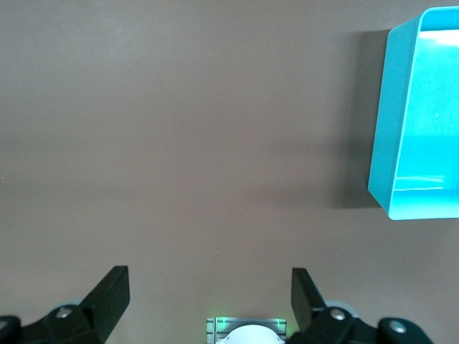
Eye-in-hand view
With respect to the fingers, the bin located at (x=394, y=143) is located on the right.
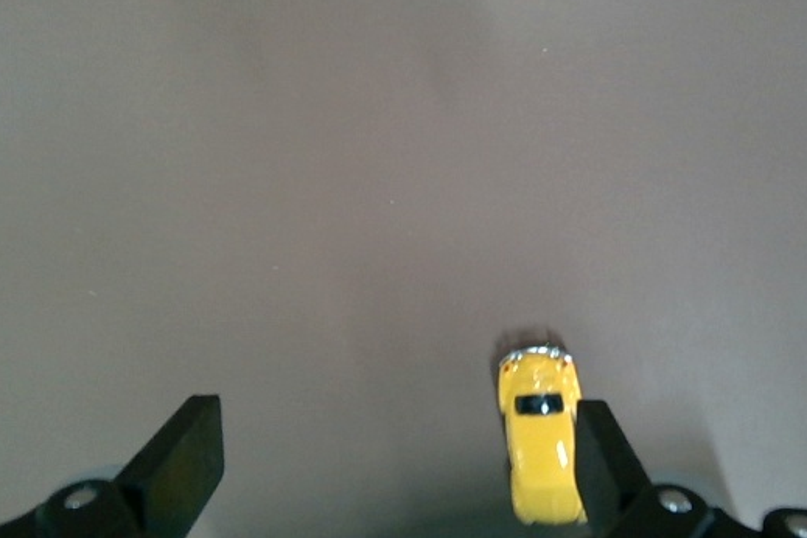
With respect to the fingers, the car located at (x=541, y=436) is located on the right.
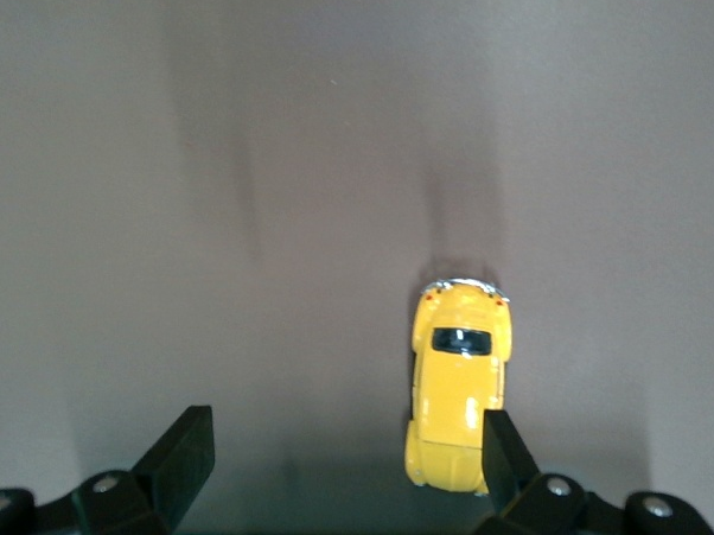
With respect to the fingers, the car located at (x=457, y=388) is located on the right.
